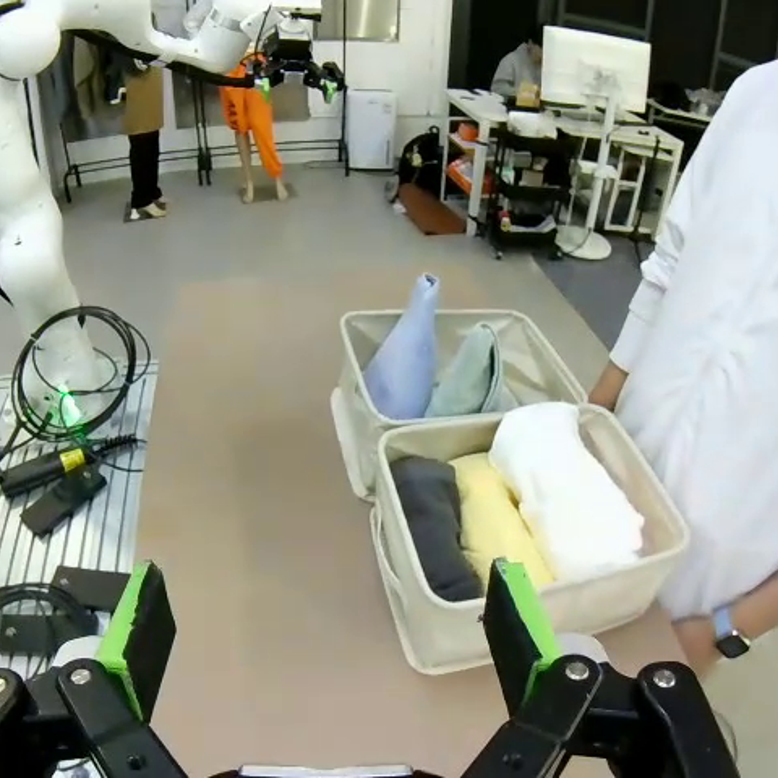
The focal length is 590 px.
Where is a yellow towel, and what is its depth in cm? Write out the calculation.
Position in the image: (493, 534)
Opposite edges: (461, 543), (520, 513)
Size in the image = √((520 − 461)² + (543 − 513)²) = 66 px
Actual size ≈ 6.9 cm
Distance from the camera = focal length × actual size ÷ size in the image = 590 × 6.9 ÷ 66 = 61.7 cm
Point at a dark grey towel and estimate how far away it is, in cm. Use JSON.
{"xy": [425, 482], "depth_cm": 59.9}
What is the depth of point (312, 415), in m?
0.83
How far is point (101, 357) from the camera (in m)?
1.05
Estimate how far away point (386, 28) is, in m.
3.66
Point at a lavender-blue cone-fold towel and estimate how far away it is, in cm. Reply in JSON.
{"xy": [401, 371], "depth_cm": 72.7}
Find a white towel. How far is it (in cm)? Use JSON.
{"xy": [584, 525], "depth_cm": 51.7}
